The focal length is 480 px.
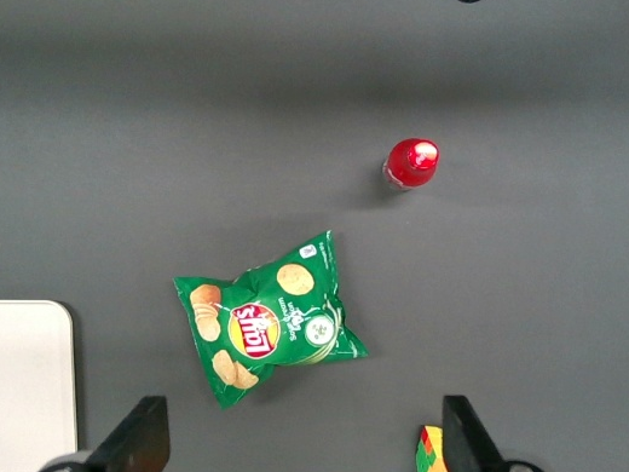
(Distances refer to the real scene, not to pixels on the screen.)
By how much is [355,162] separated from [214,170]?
173mm

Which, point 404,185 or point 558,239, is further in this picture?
point 558,239

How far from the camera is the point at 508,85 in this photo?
0.575 m

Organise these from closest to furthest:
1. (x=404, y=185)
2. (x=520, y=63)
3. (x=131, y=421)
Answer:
(x=131, y=421), (x=404, y=185), (x=520, y=63)

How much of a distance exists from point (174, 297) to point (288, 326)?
0.574 ft

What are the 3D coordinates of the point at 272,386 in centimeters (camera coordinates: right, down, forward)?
(-5.2, 18.9, 60.3)

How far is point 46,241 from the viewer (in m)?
0.610

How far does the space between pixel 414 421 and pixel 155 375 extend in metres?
0.331

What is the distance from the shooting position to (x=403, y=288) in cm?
58.8

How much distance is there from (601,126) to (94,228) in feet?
2.072

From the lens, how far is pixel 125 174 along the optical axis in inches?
23.72

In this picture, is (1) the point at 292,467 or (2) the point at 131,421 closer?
(2) the point at 131,421

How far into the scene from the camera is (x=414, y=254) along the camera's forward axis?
1.923 feet

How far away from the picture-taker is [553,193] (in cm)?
57.6

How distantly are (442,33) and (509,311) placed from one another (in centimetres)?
34.8

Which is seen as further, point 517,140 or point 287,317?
point 517,140

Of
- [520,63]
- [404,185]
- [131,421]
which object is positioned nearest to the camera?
[131,421]

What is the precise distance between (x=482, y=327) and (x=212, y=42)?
18.88 inches

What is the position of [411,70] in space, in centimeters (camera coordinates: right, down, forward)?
(11.8, -20.0, 57.8)

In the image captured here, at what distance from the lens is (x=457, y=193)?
58.1 centimetres

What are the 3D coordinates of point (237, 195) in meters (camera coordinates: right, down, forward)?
(-0.095, -0.050, 0.597)

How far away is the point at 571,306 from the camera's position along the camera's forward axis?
0.580 meters

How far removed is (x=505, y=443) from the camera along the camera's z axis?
24.04 inches
